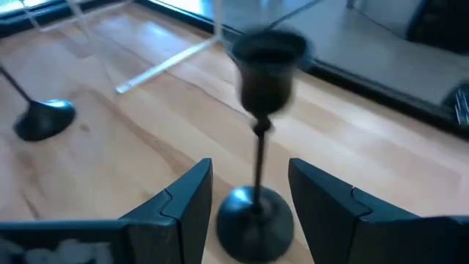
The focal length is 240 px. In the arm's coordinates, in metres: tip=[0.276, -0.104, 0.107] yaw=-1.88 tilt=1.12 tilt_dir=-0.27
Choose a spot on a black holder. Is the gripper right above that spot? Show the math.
Black holder: pixel (254, 217)
Going straight down, the gripper lands at: (256, 248)
Error right in the image ~ 0.000 m
Error up in the image ~ 0.021 m
Image right, in the arm's axes = (cos(yaw), sin(yaw)) = (cos(-1.88), sin(-1.88)) = (-0.304, -0.953)
Image up, in the arm's axes = (-sin(yaw), cos(yaw)) = (0.953, -0.304)
Move = error right * image right + error up * image up = 0.000 * (-0.304, -0.953) + 0.021 * (0.953, -0.304) = (0.020, -0.006) m
Target = tip + move = (0.276, -0.104) + (0.020, -0.006) = (0.296, -0.110) m
Length of the move = sqrt(0.020**2 + (-0.006)**2) = 0.021 m
Lined up (within 0.02 m)? 0.021 >= 0.02, so no
